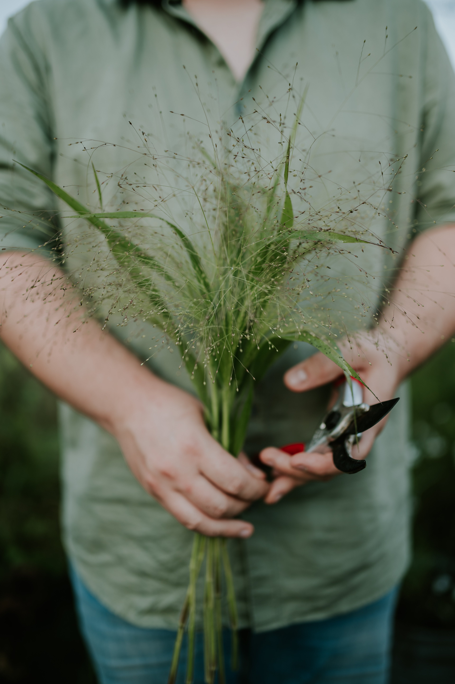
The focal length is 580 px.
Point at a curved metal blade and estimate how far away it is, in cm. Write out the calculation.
Position in the image: (371, 416)
Endpoints: (345, 433), (399, 397)
Apparent span = sqrt((399 - 345)**2 + (433 - 397)**2) = 65 px
Physical span ~ 5.9 cm
Depth = focal length * physical span / apparent span = 580 * 5.9 / 65 = 52.6 cm
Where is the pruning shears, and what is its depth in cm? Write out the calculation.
Position in the image: (343, 427)
Endpoints: (267, 472), (397, 398)
Apparent span = sqrt((397 - 267)**2 + (472 - 398)**2) = 150 px
Physical span ~ 14.9 cm
Depth = focal length * physical span / apparent span = 580 * 14.9 / 150 = 57.6 cm
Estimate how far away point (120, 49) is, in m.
0.73
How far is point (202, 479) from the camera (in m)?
0.61
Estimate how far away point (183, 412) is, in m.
0.62
